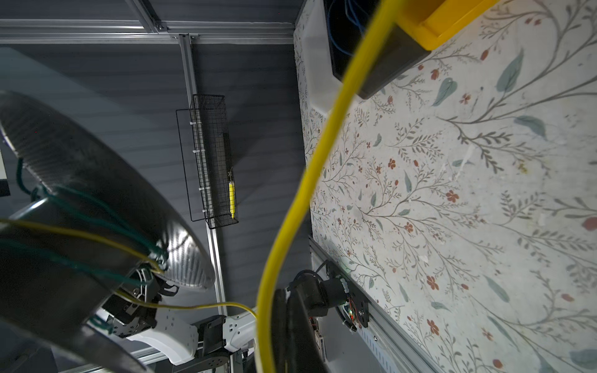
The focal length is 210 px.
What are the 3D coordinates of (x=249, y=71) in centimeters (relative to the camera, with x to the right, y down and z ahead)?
(-14.1, -37.8, 76.6)

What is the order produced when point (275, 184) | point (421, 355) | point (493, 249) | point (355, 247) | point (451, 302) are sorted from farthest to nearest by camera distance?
point (275, 184), point (355, 247), point (421, 355), point (451, 302), point (493, 249)

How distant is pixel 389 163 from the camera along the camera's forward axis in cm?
34.4

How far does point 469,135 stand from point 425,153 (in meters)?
0.056

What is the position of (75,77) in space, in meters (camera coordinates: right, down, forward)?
(-0.664, -0.305, 0.652)

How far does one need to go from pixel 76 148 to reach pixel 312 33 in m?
0.443

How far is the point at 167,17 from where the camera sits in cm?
65.1

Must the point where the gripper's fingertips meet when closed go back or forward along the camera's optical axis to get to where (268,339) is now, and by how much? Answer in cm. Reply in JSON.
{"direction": "back", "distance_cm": 3.0}

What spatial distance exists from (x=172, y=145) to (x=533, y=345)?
2.815 feet

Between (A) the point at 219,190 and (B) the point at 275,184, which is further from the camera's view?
(B) the point at 275,184

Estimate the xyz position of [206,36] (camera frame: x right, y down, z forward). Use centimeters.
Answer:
(-27.7, -46.3, 71.4)

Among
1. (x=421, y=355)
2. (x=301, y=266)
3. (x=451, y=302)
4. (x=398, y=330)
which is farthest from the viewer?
(x=301, y=266)

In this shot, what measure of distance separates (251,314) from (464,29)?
626 mm

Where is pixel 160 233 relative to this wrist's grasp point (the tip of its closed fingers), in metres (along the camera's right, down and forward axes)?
(-0.086, -0.018, 0.049)

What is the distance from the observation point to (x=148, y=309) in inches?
14.92

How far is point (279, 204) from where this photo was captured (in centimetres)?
82.7

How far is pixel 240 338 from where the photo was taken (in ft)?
1.678

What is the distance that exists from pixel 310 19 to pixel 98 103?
2.320 feet

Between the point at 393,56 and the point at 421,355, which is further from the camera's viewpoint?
the point at 421,355

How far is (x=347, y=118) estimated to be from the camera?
45.8cm

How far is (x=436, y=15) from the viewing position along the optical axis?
193 mm

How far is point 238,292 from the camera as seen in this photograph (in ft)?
2.676

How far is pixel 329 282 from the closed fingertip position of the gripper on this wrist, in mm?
518

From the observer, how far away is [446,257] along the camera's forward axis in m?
0.265

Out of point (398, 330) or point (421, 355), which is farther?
point (398, 330)

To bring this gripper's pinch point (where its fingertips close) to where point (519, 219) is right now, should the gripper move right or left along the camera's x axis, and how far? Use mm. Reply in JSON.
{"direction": "right", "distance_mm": 211}

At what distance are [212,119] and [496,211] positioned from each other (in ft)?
2.469
